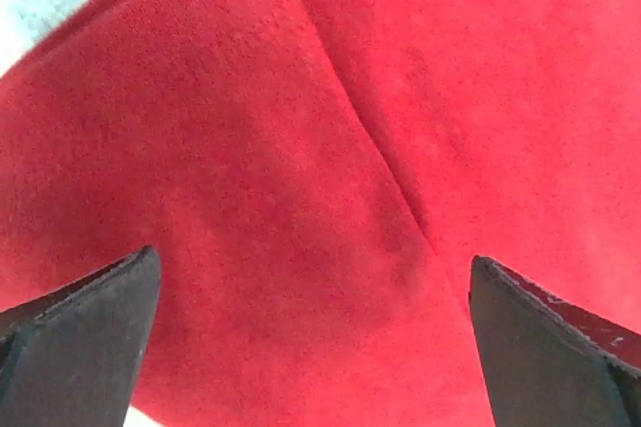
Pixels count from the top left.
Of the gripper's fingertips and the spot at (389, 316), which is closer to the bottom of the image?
The spot at (389, 316)
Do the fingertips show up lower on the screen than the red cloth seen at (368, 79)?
Yes
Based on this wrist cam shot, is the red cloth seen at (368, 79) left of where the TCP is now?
No
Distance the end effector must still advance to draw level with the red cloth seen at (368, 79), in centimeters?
4.8
